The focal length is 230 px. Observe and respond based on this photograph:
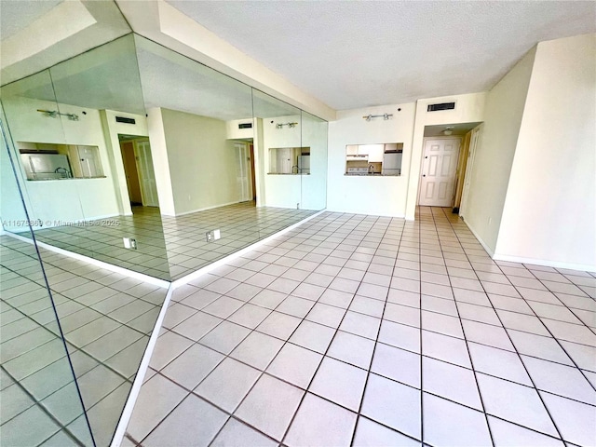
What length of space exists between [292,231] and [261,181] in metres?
2.38

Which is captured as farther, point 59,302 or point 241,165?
point 241,165

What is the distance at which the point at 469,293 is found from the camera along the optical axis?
2.29m

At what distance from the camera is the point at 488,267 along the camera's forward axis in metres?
2.90

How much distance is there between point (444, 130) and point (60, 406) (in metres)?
7.18

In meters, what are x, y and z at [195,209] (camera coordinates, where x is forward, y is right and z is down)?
(5.98, -2.68, -0.38)

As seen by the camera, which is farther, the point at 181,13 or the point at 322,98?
the point at 322,98

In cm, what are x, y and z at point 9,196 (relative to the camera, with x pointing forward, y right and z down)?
(247, -310, -30)

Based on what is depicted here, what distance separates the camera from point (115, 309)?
205cm

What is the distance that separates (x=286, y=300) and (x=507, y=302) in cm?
209

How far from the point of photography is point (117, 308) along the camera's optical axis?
2064mm

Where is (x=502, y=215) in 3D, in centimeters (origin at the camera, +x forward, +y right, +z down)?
(305, 272, -11)

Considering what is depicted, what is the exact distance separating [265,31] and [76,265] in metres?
3.49

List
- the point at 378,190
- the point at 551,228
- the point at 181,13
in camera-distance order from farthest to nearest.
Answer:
the point at 378,190 → the point at 551,228 → the point at 181,13

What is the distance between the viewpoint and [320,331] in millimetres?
1794

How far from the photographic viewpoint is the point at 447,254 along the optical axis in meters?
3.31

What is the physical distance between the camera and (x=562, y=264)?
2.86m

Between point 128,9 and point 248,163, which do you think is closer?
point 128,9

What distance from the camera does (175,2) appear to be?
1.86 metres

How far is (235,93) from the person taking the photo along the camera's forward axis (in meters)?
3.72

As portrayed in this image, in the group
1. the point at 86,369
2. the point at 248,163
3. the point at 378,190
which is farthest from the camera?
the point at 248,163

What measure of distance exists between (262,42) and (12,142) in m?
2.62

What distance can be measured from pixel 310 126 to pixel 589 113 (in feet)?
14.8
